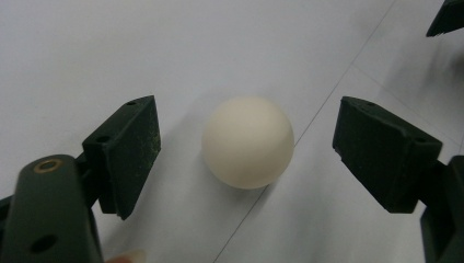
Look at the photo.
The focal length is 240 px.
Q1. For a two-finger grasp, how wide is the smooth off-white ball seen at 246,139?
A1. Somewhere near 3.7 cm.

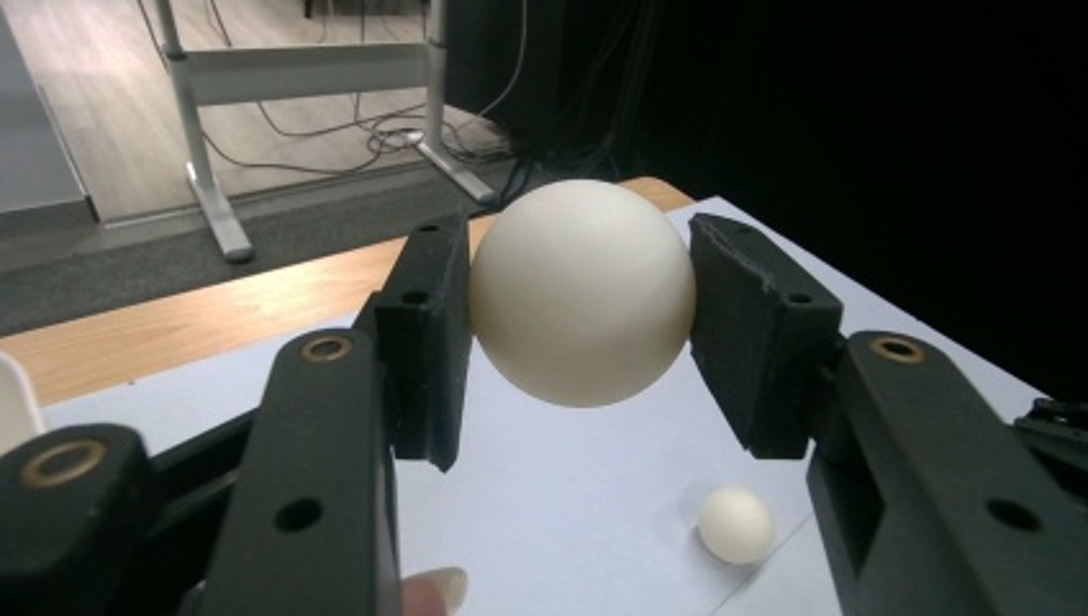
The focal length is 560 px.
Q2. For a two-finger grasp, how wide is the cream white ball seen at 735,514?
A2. Somewhere near 3.9 cm.

